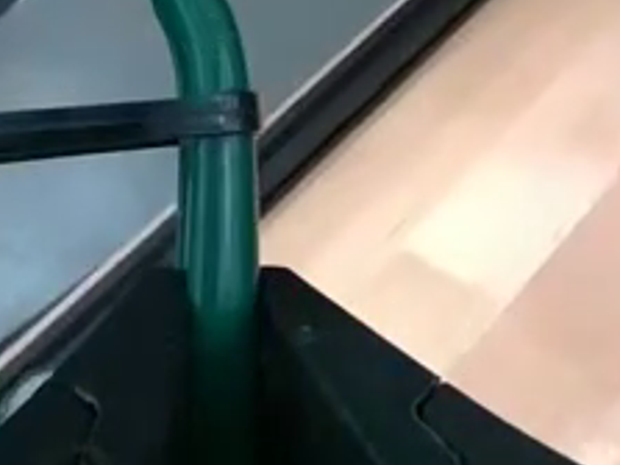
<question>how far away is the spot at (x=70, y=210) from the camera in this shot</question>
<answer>About 149.7 cm.</answer>
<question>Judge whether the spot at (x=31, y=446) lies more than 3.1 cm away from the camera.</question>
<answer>Yes.</answer>
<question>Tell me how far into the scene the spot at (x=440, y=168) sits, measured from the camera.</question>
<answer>About 40.1 cm.</answer>
